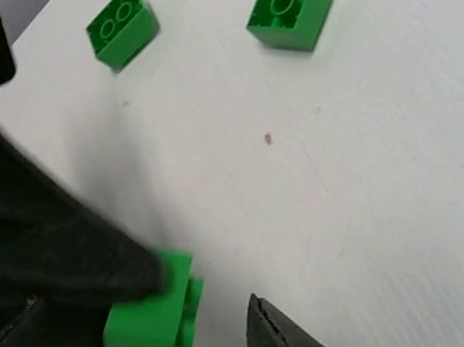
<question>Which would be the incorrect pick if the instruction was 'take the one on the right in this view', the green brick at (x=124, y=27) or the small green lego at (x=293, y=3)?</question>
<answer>the green brick</answer>
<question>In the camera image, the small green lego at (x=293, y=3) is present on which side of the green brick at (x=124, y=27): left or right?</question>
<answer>right</answer>
